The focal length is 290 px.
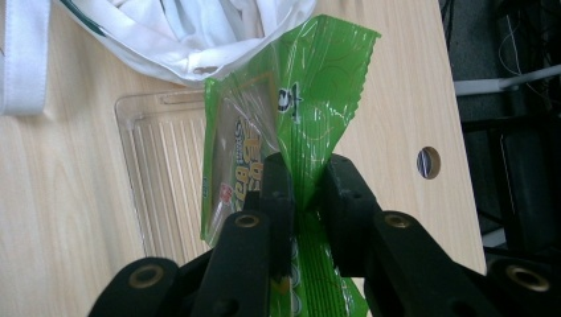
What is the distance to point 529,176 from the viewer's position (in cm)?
85.1

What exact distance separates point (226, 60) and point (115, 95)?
122mm

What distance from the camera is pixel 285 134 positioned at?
8.2 centimetres

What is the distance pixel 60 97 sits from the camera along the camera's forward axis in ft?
0.866

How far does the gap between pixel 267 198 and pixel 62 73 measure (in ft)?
0.958

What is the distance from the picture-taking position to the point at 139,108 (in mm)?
288

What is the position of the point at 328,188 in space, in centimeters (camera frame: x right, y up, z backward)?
(1.4, -0.9, -8.4)

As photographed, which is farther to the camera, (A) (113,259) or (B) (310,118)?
(A) (113,259)

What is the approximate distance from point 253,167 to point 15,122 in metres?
0.264

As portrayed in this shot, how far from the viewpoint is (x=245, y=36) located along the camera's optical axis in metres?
0.314

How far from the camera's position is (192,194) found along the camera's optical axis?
302 millimetres

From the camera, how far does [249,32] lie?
31.2 cm

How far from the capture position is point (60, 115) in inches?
10.36

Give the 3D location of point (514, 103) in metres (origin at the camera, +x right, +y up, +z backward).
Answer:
(1.212, 0.283, -1.477)

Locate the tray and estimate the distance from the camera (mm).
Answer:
[159, 172], 291 mm

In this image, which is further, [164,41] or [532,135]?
[532,135]

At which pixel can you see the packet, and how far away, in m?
[298, 85], 0.078 m

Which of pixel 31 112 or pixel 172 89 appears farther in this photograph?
pixel 172 89

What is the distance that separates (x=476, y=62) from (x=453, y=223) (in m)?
1.313
